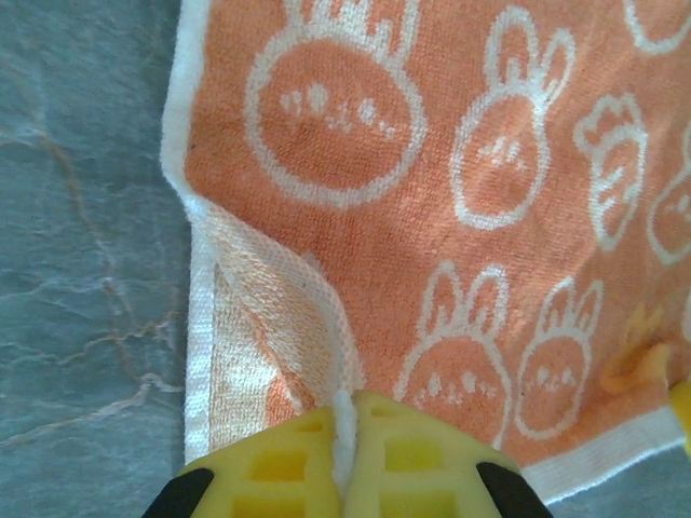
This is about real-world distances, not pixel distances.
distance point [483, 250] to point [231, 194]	3 inches
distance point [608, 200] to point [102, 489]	8 inches
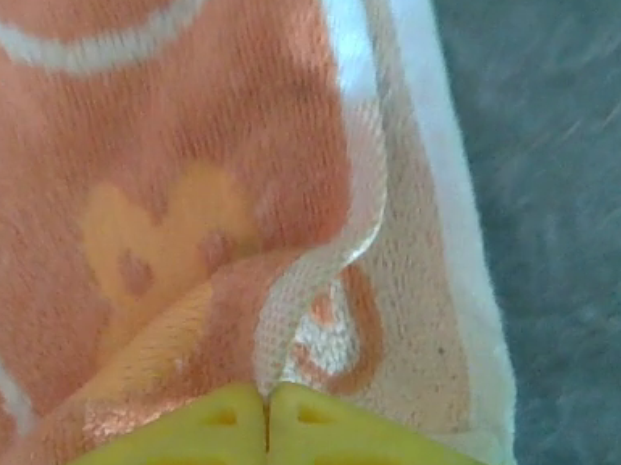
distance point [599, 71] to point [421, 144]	1 inch
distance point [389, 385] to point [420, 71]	2 inches
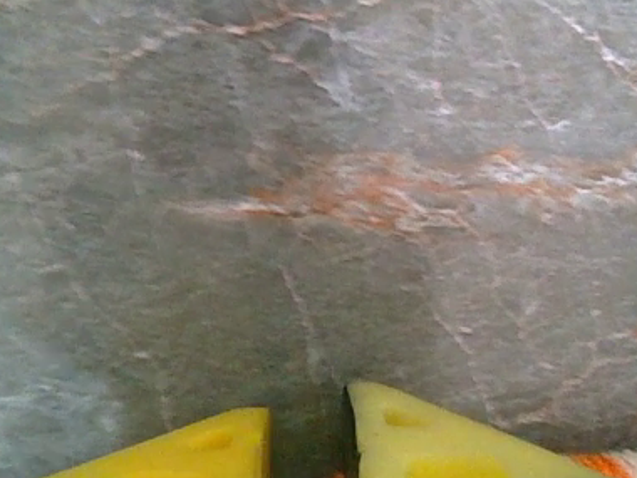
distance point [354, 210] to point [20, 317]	2 inches
